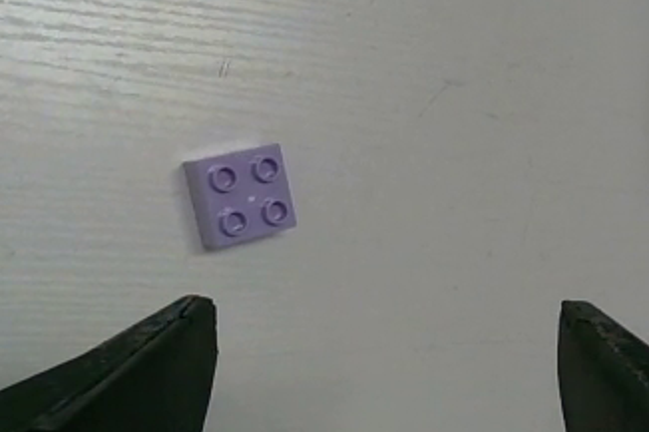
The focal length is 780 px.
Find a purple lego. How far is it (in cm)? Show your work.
Location: (241, 202)
Edge pixels: (194, 206), (287, 186)
Size in pixels = √((287 − 194)² + (206 − 186)²) = 95 px
Actual size ≈ 3.4 cm
Depth = focal length × actual size / size in pixels = 780 × 3.4 / 95 = 27.9 cm
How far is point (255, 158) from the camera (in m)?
0.280
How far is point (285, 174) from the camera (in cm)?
28.8
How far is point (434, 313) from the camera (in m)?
0.344
